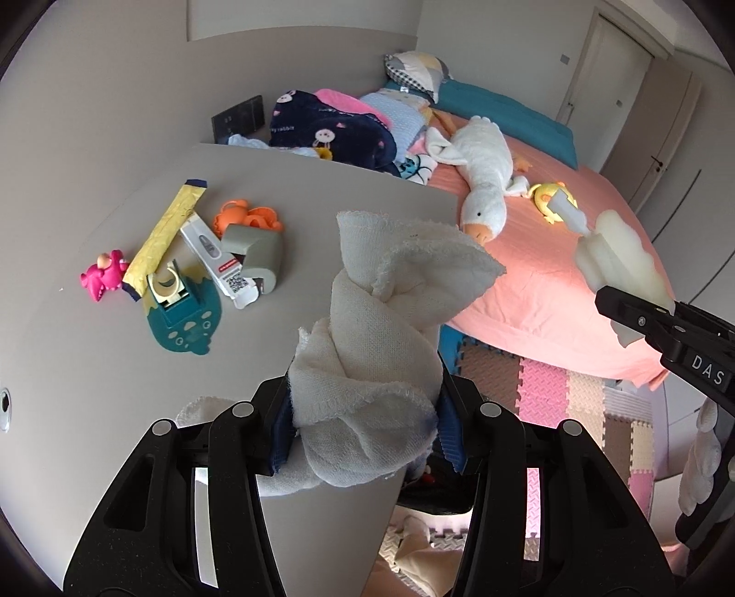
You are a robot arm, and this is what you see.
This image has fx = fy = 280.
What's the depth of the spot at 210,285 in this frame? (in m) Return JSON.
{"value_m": 0.25}
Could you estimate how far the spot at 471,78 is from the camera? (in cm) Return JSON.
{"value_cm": 206}
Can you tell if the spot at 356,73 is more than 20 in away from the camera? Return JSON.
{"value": true}
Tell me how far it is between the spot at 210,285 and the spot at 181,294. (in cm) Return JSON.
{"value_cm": 4}
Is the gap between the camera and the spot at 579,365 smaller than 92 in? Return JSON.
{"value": true}
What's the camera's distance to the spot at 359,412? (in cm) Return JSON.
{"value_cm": 8}
